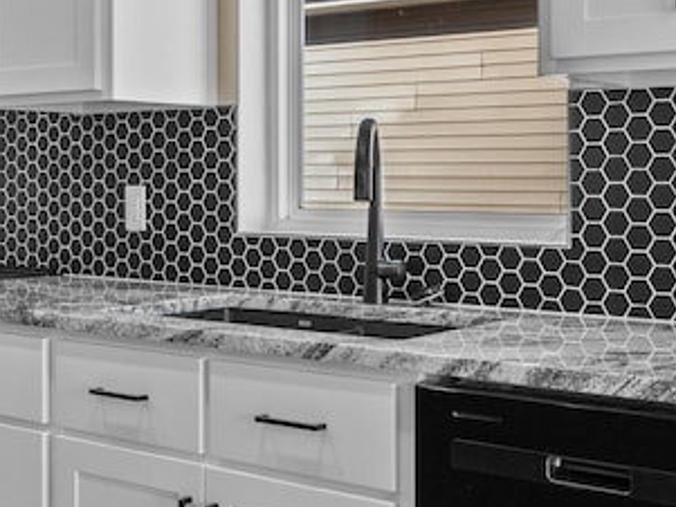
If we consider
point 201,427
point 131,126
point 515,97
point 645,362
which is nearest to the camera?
point 645,362

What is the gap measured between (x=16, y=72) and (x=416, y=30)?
979 millimetres

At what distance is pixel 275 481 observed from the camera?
2239 mm

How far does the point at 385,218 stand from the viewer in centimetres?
299

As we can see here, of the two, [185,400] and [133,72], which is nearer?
[185,400]

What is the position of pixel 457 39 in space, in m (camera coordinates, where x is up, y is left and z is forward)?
(0.49, -0.27, 2.90)

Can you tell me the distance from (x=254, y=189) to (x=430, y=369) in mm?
1251

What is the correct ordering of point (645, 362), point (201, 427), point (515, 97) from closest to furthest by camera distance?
point (645, 362)
point (201, 427)
point (515, 97)

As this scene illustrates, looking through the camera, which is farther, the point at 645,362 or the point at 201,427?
the point at 201,427

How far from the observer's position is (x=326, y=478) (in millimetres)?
2167

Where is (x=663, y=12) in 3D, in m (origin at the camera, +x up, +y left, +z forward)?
(0.40, -0.53, 2.07)

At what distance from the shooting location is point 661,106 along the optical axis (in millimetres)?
2454

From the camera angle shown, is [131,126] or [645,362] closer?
[645,362]

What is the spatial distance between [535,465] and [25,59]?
1.72 meters

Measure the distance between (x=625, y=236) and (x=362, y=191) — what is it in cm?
53

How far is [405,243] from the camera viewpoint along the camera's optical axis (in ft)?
9.31

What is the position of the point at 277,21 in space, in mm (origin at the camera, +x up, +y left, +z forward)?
(585, 152, 3143)

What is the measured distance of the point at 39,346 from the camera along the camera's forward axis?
2613mm

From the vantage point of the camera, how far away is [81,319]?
251 cm

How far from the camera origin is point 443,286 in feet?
9.12

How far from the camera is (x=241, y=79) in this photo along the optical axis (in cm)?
309

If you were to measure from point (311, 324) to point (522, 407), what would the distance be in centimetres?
93

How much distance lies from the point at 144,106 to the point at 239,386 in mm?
1079
